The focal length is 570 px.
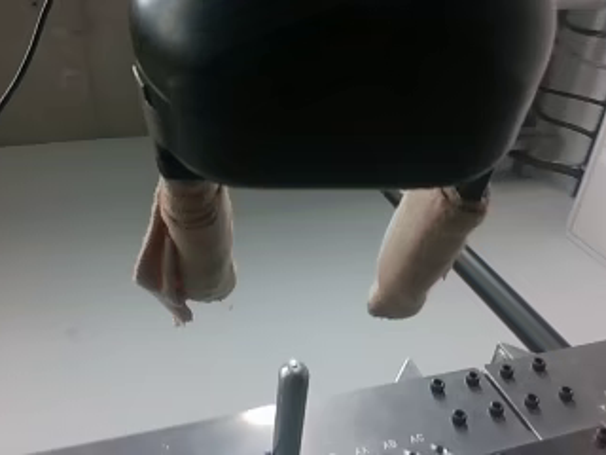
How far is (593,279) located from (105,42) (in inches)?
72.13

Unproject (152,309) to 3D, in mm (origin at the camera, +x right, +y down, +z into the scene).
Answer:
(-377, 206, 1419)

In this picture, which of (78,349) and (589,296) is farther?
(589,296)

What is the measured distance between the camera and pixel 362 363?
1335 millimetres

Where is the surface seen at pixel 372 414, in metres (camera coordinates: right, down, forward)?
(0.048, 0.130, 0.399)

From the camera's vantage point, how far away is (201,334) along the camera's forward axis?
136.5 cm

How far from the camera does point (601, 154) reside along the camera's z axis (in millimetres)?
1763

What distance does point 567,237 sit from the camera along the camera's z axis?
190.4 cm

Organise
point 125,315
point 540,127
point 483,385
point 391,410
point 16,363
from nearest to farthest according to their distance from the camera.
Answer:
point 391,410 → point 483,385 → point 16,363 → point 125,315 → point 540,127

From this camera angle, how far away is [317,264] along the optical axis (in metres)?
1.66

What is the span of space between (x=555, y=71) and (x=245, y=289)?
4.799 feet

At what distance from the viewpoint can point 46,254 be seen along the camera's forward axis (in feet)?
5.16

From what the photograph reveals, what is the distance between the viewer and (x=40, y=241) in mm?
1622

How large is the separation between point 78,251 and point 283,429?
151.1 centimetres

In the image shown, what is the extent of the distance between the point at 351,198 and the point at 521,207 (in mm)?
594

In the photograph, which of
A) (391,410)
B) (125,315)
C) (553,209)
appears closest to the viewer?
(391,410)

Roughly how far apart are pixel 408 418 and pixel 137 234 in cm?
142.4

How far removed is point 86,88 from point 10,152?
36.9cm

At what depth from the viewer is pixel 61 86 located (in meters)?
2.15

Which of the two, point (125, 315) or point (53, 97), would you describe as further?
point (53, 97)

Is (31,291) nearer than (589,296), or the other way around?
(31,291)

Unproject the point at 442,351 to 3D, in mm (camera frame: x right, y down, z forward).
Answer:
(333, 298, 1388)

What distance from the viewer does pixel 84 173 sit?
78.73 inches
